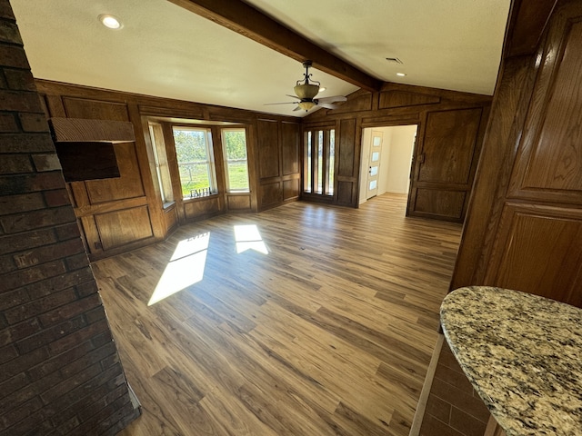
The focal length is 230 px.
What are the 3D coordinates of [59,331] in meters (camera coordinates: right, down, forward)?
(-1.04, 0.51, 1.04)

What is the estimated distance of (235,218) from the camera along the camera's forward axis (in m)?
5.23

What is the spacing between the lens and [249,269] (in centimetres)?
302

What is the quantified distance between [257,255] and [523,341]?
296 cm

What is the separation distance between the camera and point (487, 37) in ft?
6.47

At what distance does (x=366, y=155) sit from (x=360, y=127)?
29.7 inches

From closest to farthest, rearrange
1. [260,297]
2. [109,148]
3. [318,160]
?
1. [109,148]
2. [260,297]
3. [318,160]

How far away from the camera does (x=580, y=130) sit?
51.4 inches

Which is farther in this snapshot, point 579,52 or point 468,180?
point 468,180

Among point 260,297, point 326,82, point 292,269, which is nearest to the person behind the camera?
point 260,297

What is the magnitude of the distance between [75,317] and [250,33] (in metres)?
2.43

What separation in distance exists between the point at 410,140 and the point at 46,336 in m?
8.14

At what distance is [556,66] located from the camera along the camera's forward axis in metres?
1.33

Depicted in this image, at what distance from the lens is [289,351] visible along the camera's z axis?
1806 millimetres

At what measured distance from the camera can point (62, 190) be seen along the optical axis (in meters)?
0.98

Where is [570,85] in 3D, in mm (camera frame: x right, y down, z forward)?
(1564, -740, 1301)

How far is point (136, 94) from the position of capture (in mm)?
3309

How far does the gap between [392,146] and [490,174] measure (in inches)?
247

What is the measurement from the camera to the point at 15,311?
925 mm

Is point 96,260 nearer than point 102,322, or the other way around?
point 102,322

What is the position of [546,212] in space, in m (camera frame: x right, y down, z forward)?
(1.61, -0.04, 1.46)

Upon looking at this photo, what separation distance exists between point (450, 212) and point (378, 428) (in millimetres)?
4475

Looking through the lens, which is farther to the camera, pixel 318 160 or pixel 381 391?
pixel 318 160
